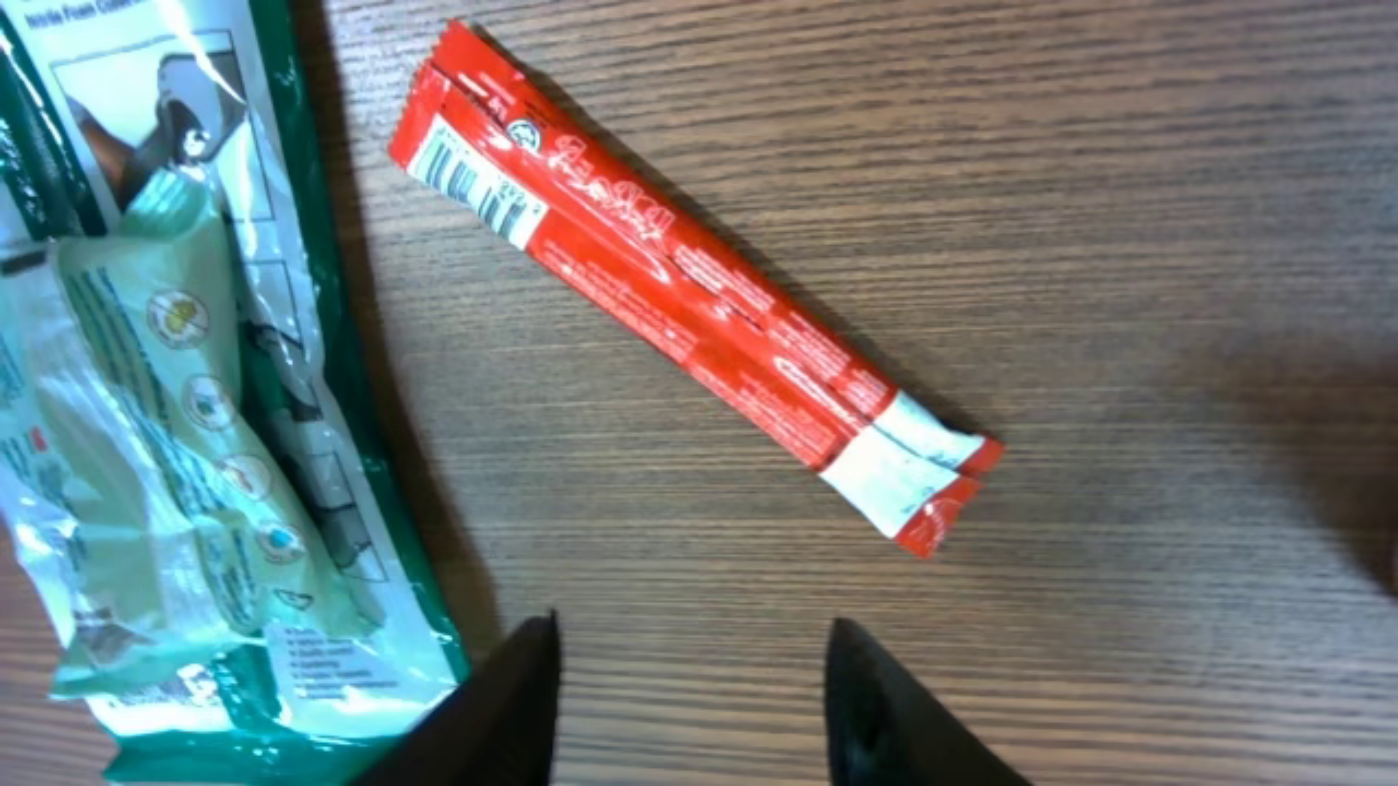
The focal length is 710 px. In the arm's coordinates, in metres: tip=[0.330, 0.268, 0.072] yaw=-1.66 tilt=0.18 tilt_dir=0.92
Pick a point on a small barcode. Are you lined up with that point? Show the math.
Small barcode: at (448, 164)
Where the gripper would land: (746, 426)
Error right in the image ~ -0.066 m
Error up in the image ~ 0.060 m
Image right, in the arm's axes = (cos(yaw), sin(yaw)) = (cos(-1.66), sin(-1.66)) = (-0.089, -0.996)
Image up, in the arm's axes = (-sin(yaw), cos(yaw)) = (0.996, -0.089)
Move = error right * image right + error up * image up = -0.066 * (-0.089, -0.996) + 0.060 * (0.996, -0.089) = (0.066, 0.060) m
Goal = tip + move = (0.330, 0.268) + (0.066, 0.060) = (0.396, 0.328) m
Distance to move = sqrt(0.066**2 + 0.060**2) = 0.089 m
Lined up (within 0.02 m)? 0.089 >= 0.02, so no
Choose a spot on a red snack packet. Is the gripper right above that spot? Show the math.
Red snack packet: at (488, 143)
Where the gripper would land: (746, 426)
Error right in the image ~ -0.055 m
Error up in the image ~ 0.064 m
Image right, in the arm's axes = (cos(yaw), sin(yaw)) = (cos(-1.66), sin(-1.66)) = (-0.089, -0.996)
Image up, in the arm's axes = (-sin(yaw), cos(yaw)) = (0.996, -0.089)
Move = error right * image right + error up * image up = -0.055 * (-0.089, -0.996) + 0.064 * (0.996, -0.089) = (0.069, 0.049) m
Goal = tip + move = (0.330, 0.268) + (0.069, 0.049) = (0.399, 0.317) m
Distance to move = sqrt(0.069**2 + 0.049**2) = 0.085 m
Lined up (within 0.02 m)? 0.085 >= 0.02, so no
